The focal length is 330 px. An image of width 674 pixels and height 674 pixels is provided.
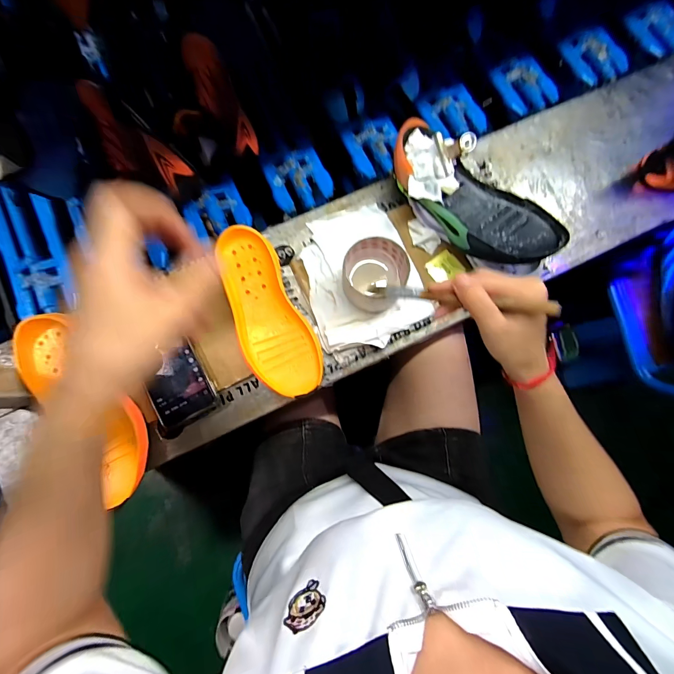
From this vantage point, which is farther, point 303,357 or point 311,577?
point 303,357

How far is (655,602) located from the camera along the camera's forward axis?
0.673 feet

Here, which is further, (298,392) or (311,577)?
(298,392)

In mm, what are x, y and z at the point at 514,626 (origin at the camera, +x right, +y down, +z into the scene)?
(95, 155, 178)

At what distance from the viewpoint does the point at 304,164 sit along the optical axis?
535 millimetres

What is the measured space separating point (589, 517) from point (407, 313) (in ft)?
0.955

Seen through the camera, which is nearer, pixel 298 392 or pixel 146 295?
pixel 146 295

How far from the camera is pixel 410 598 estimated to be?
22.2cm

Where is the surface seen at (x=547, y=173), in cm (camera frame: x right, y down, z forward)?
(32.1, -24.9, 50.7)

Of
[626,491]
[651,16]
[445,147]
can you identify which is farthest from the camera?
[651,16]

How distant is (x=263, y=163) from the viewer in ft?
1.744

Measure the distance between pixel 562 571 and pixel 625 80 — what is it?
739 millimetres

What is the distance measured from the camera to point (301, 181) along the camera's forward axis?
1.699 ft

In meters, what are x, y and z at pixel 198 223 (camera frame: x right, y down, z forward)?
(-0.216, -0.178, 0.520)

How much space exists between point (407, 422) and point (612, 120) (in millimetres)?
580

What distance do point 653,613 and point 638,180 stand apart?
1.898 ft

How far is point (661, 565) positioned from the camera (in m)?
0.258

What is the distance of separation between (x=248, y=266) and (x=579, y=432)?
0.419 metres

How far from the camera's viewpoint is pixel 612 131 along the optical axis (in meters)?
0.523

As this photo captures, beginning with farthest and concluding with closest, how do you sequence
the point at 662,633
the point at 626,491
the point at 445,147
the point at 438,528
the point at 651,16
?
the point at 651,16
the point at 445,147
the point at 626,491
the point at 438,528
the point at 662,633

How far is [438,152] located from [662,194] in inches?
14.57

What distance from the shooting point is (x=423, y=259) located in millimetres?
473

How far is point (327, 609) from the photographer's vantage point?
217mm
